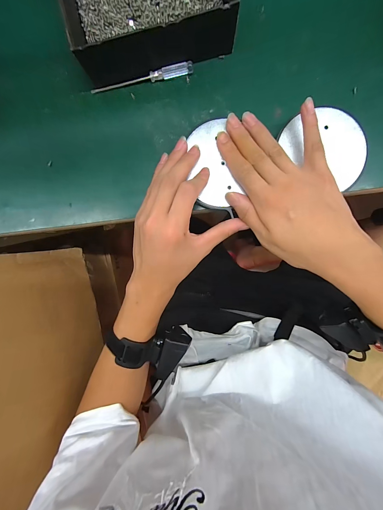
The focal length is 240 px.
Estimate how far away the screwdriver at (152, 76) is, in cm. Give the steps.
Edge pixels: (90, 90), (193, 67)
True size across the line of sight ≈ 11.8 cm
Size in pixels = sqrt((193 - 90)^2 + (90 - 67)^2) = 106 px
Distance from the camera = focal length * true size / size in pixels = 240 * 11.8 / 106 = 26.7 cm
